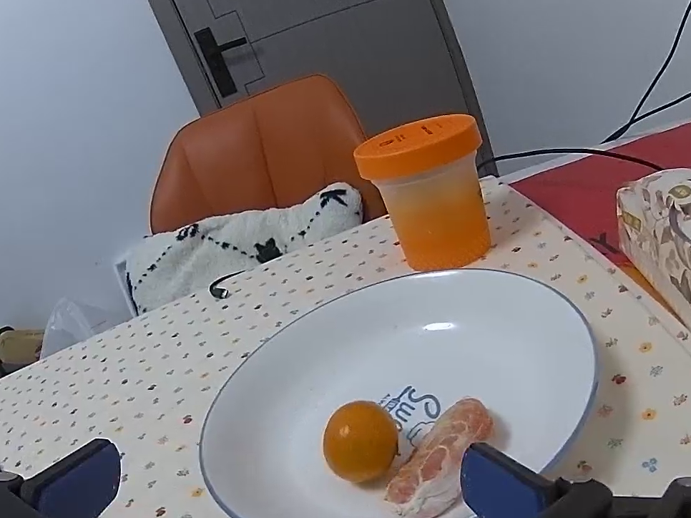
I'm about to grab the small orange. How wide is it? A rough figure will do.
4 centimetres.
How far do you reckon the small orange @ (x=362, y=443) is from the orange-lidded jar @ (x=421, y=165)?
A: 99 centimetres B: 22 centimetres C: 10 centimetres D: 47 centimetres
B
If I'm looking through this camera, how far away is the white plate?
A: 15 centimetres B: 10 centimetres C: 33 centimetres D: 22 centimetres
C
